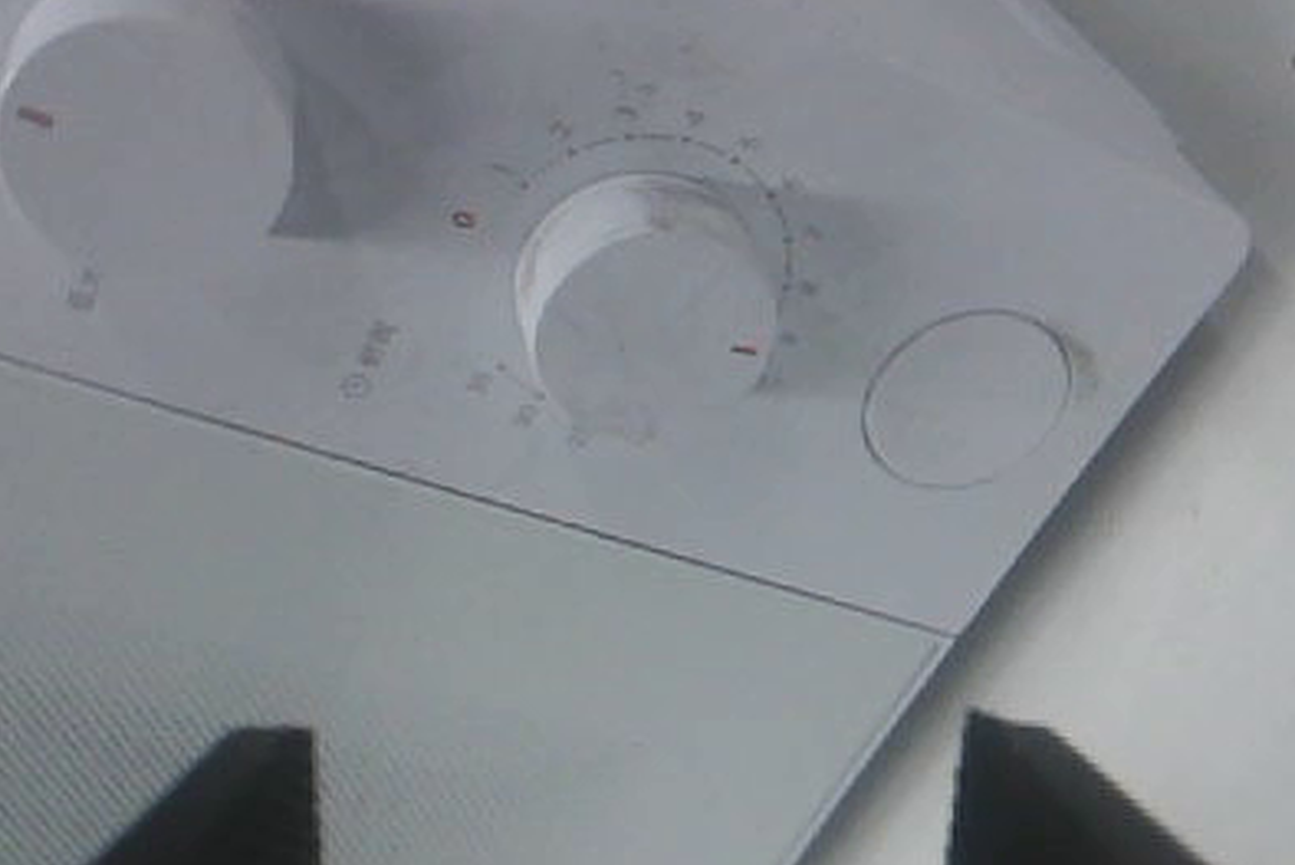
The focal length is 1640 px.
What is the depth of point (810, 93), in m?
0.237
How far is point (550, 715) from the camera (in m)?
0.300
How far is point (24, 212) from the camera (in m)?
0.210
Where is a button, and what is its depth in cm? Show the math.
Pixel: (971, 402)
Edges: (892, 475), (1041, 326)
Size in the image = √((1041 - 892)² + (475 - 326)²) = 211 px
True size ≈ 3.5 cm
Depth = focal length × true size / size in the image = 1640 × 3.5 / 211 = 27.2 cm
